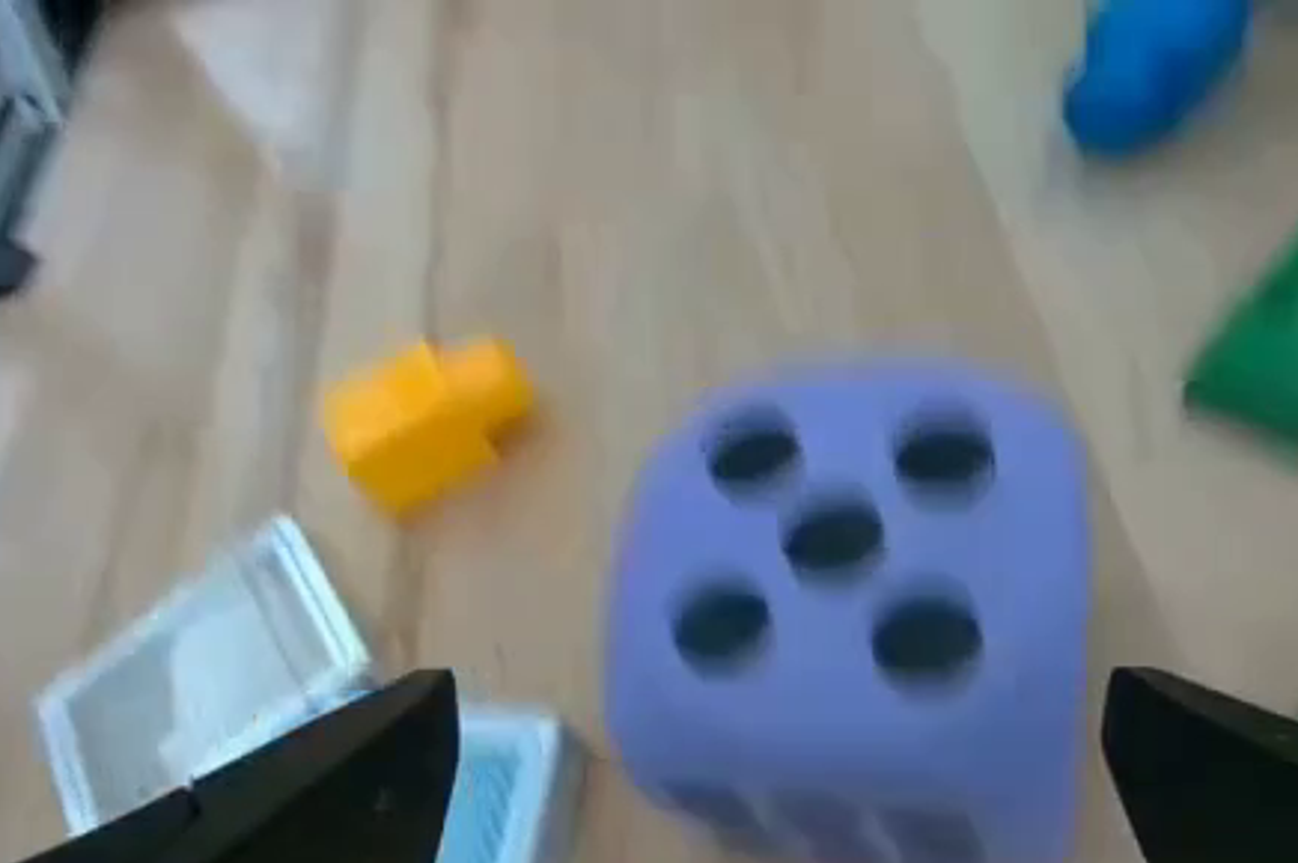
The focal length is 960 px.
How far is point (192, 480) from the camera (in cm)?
33.2
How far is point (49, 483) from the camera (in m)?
0.35
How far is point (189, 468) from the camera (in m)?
0.34
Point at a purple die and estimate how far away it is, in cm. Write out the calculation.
Position in the image: (846, 617)
Edge pixels: (608, 604), (1084, 628)
Apparent size = sqrt((1084 - 608)^2 + (628 - 604)^2) = 477 px
Actual size ≈ 7.5 cm
Depth = focal length * actual size / apparent size = 960 * 7.5 / 477 = 15.1 cm
